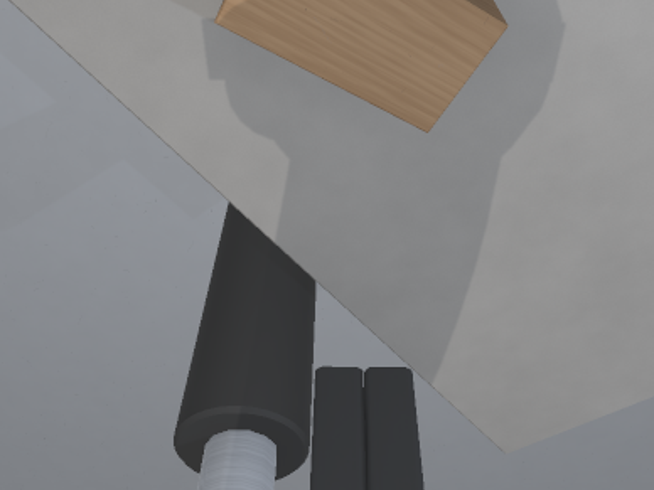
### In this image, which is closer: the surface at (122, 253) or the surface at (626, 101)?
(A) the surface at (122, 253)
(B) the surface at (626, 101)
B

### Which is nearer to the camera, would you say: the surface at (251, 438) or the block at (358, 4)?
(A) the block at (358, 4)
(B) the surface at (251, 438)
A

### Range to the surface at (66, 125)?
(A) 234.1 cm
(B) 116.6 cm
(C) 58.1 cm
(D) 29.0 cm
B

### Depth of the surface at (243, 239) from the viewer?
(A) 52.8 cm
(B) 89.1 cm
A

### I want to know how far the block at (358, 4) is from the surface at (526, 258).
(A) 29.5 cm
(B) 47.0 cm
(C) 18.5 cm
C

